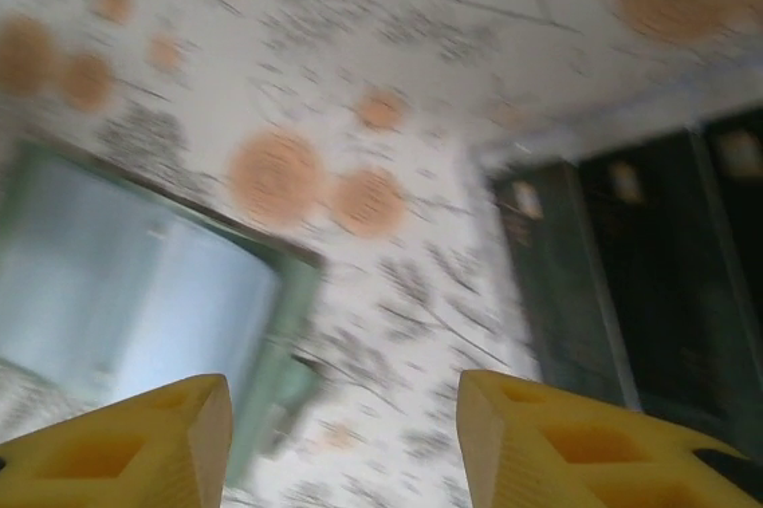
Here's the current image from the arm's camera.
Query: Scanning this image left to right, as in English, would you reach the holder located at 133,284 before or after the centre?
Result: before
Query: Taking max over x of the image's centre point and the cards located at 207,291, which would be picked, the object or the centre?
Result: the centre
